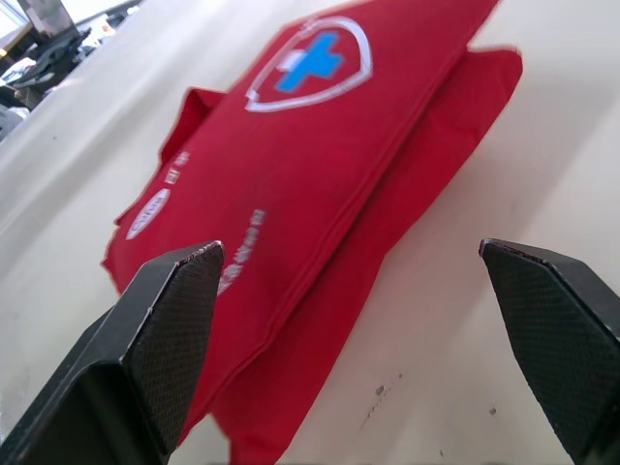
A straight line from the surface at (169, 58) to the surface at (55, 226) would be 23.3 centimeters long.
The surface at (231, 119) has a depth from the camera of 19.0 centimeters.
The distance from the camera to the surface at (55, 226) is 36.9 centimeters.
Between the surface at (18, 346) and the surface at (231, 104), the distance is 25.6 centimeters.
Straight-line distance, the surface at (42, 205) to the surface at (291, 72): 37.2 centimeters.
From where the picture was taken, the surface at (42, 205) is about 41.1 centimeters away.
